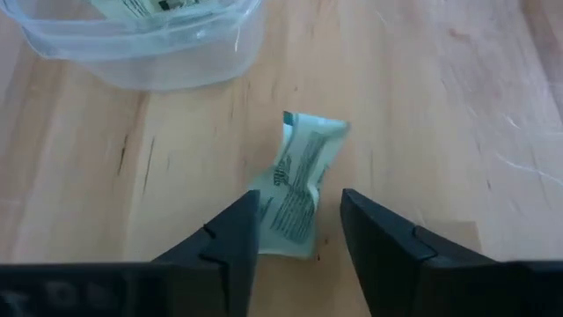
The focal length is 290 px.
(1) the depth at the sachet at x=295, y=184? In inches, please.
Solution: 4.1in from the camera.
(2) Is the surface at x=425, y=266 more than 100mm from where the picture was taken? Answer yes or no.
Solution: No.
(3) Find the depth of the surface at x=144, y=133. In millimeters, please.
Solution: It's 117mm away.
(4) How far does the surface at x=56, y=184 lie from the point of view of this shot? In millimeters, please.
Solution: Depth: 113mm.
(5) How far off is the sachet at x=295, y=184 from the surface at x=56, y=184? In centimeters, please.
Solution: Roughly 9.5cm.
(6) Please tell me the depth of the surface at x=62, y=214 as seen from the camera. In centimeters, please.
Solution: The depth is 10.9cm.
